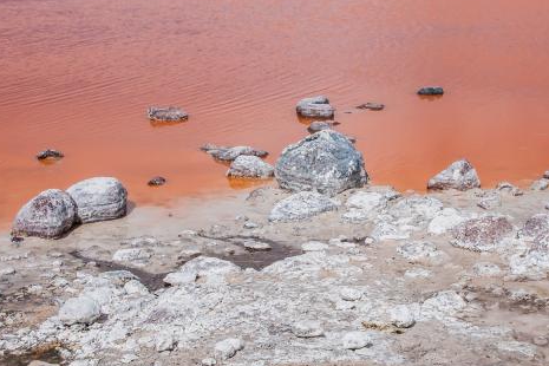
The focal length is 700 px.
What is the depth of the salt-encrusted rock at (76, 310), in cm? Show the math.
Edge pixels: (57, 312), (101, 311)
Physical span ≈ 28.4 cm
Apparent span = √((101 − 57)² + (312 − 311)²) = 44 px
Distance = focal length × physical span ÷ apparent span = 700 × 28.4 ÷ 44 = 451.8 cm
